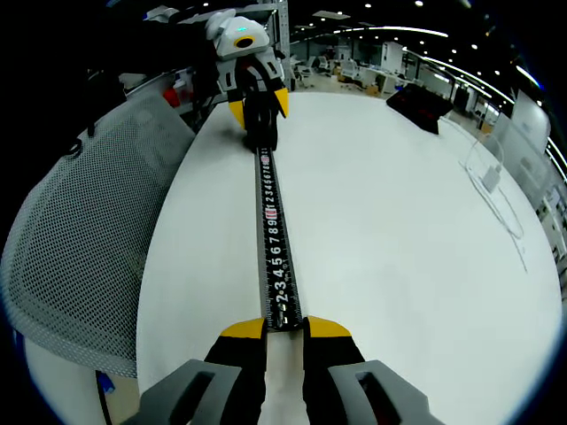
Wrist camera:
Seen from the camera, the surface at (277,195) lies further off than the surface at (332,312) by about sixty-six millimetres.
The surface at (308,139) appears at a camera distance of two hundred eighty-five millimetres.
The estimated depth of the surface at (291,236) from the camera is one hundred seventy-two millimetres.
